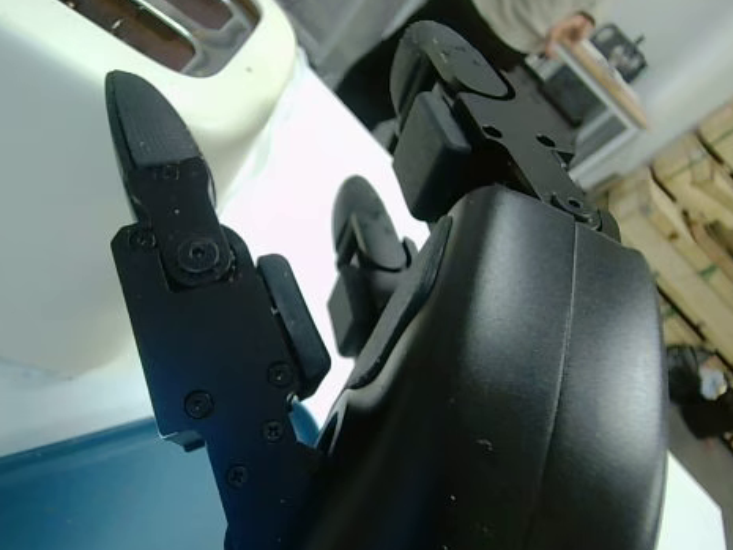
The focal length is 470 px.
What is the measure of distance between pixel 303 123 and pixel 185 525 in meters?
0.364

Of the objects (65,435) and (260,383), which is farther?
(65,435)

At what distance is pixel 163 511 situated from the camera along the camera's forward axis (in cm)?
20.4

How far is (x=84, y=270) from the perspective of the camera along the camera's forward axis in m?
0.156

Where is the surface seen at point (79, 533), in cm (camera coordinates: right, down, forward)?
(-11.8, 10.6, 18.0)

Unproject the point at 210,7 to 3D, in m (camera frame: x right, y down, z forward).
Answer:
(-0.051, -0.087, 0.154)

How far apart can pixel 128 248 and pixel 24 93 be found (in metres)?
0.070

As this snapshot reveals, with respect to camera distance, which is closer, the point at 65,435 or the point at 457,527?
the point at 457,527

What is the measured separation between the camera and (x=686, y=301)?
267.1cm

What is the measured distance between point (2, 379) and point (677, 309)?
3.131m

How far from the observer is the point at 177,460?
0.219 m

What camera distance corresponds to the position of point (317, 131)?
0.468 metres

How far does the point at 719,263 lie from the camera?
2.636 metres

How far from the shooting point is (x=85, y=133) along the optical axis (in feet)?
0.389

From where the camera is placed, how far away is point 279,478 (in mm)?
65

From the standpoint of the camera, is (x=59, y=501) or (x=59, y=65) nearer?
(x=59, y=65)

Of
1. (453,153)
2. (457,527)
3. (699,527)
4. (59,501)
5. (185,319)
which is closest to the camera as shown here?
(457,527)

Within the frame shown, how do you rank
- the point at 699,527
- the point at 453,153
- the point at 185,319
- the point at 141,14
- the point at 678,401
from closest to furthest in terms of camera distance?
1. the point at 185,319
2. the point at 453,153
3. the point at 141,14
4. the point at 699,527
5. the point at 678,401

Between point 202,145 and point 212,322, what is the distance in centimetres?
6.8

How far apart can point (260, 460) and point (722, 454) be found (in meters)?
3.467

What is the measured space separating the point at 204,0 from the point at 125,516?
0.675 ft

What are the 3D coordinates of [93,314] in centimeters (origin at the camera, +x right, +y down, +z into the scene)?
(-10.7, 1.5, 17.7)

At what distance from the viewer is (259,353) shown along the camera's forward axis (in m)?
0.071
